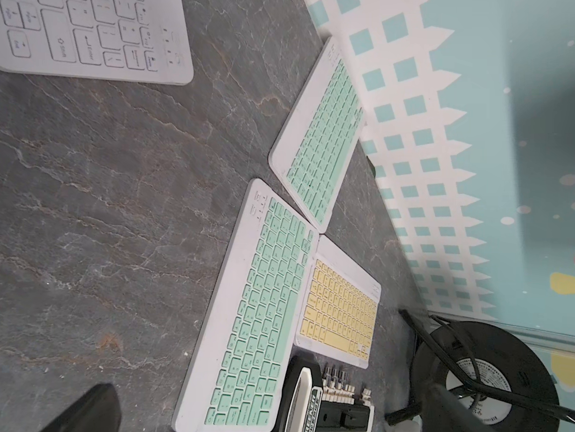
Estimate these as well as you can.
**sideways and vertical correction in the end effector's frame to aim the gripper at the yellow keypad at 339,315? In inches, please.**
4.5 inches to the right, 9.9 inches down.

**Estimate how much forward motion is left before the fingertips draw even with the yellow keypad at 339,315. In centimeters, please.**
31.9 centimeters.

